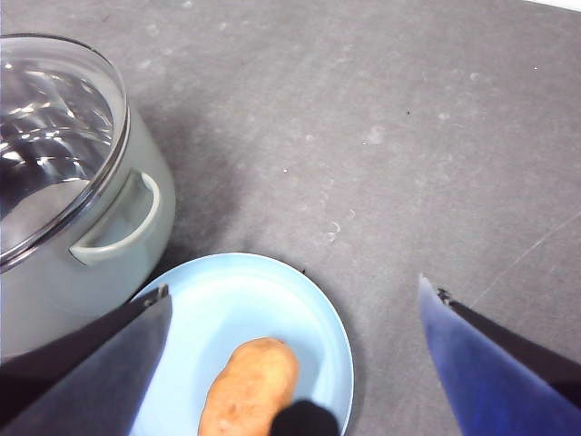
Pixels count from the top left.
forward gap from the jaw tips along the gripper's pointing direction to the plate located at 226,300:
20 centimeters
the steamer handle located at 123,222 approach-axis distance ahead of gripper:
16 centimeters
Up/down to aim the fingers at the plate located at 226,300 (camera frame):
down
L/R offset from the jaws to the plate located at 226,300:
left 6 centimeters
the steamer handle located at 123,222 left-right offset relative to the gripper:
left 12 centimeters
